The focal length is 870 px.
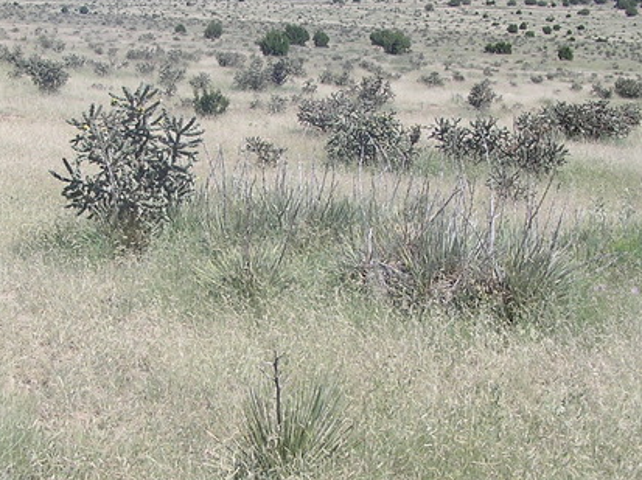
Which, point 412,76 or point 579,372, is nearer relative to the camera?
point 579,372

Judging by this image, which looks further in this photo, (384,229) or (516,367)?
(384,229)

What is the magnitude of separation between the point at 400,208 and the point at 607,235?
91.2 inches

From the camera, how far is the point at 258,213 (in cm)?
767

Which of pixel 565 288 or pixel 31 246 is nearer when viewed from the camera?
pixel 565 288

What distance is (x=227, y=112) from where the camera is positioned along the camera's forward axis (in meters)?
18.6

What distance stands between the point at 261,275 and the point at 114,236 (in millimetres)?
1843

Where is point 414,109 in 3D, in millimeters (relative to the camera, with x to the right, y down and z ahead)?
(2230, -3129, 21447)

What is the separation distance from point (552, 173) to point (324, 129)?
4547 mm

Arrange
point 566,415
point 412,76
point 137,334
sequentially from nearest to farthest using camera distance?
1. point 566,415
2. point 137,334
3. point 412,76

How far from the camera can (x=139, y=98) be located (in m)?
8.21

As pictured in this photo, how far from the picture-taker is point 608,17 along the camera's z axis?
6203 cm

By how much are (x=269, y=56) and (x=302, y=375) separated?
30641mm

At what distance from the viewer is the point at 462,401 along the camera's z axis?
14.8ft

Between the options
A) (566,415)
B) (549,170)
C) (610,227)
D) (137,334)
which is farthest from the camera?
(549,170)

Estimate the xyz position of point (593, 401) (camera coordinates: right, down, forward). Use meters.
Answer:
(1.43, 0.86, 4.63)

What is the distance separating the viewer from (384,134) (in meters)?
13.4

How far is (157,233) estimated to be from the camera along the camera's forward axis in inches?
306

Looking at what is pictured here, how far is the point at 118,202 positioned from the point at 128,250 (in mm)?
480

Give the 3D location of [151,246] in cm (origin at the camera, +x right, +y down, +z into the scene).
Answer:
(-149, 6, 758)

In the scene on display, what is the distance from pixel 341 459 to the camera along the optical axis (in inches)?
155

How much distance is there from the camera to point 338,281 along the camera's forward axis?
665cm

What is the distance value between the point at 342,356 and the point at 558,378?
1244 mm
